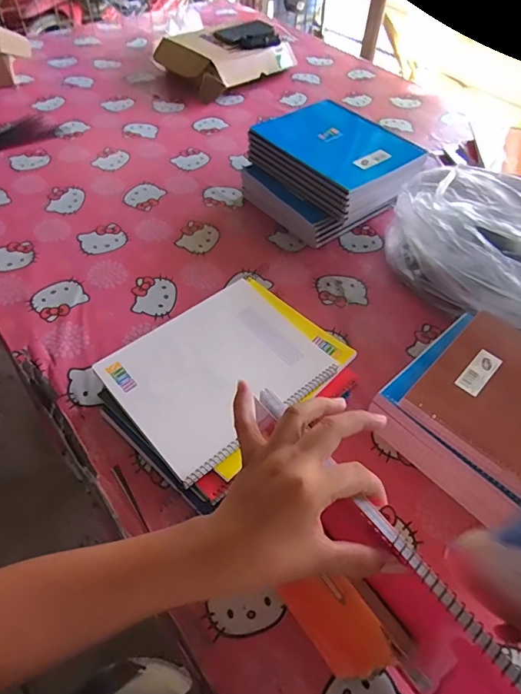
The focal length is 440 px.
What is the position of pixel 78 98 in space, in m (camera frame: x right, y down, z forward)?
(-0.460, -0.627, 1.104)

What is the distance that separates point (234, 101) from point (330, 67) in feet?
1.18

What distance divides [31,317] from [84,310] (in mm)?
76

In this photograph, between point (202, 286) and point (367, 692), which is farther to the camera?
point (202, 286)

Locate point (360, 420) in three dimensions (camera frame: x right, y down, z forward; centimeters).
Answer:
(6.9, 5.1, 30.3)

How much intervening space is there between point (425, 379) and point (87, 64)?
50.95 inches

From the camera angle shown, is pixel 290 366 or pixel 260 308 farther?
pixel 260 308

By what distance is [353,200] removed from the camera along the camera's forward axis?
70.3 centimetres

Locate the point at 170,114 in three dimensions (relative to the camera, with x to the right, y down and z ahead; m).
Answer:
(-0.221, -0.569, 1.071)

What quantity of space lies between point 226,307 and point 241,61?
849 millimetres

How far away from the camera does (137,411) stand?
1.703 ft

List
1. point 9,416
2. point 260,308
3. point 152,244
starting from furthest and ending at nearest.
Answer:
point 9,416 > point 152,244 > point 260,308

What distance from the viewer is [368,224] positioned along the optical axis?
83.0cm

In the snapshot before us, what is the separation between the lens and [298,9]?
1.94m

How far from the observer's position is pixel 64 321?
64.6cm

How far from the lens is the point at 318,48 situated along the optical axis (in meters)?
1.38

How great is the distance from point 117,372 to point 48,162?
2.024 feet

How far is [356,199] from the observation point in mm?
705

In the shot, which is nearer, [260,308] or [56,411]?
[56,411]

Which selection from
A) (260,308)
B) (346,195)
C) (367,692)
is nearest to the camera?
(367,692)

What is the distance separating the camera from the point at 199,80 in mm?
1108

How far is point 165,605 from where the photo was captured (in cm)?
26.5

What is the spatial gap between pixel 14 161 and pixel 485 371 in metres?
0.96
